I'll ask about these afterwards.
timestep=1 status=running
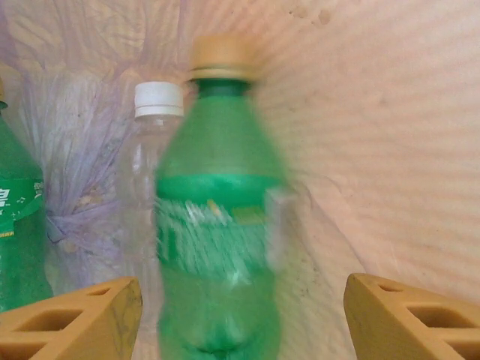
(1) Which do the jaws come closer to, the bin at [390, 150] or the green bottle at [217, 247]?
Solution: the green bottle
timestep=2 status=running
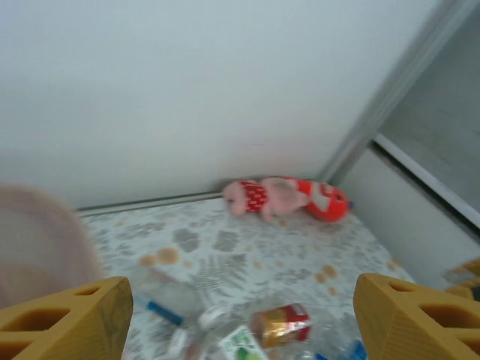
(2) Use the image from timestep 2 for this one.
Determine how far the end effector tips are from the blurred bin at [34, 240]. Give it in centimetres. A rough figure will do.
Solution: 23 cm
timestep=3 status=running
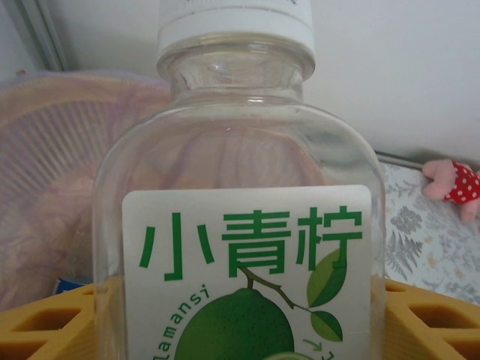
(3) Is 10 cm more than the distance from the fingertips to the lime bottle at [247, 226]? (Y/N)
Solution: Y
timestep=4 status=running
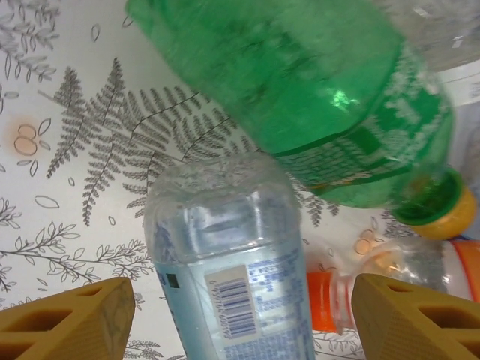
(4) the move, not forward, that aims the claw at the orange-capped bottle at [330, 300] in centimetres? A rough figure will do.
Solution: right: 5 cm / down: 5 cm
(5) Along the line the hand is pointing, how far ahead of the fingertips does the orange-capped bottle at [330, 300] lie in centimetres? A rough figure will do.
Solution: 4 cm
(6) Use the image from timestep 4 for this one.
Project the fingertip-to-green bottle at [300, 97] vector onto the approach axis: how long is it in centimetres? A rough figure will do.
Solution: 2 cm
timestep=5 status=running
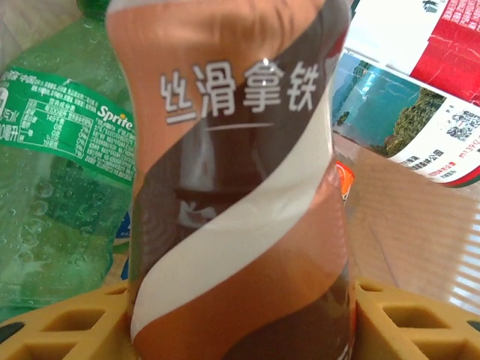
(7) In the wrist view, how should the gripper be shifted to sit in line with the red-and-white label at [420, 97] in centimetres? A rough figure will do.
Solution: right: 6 cm / up: 6 cm
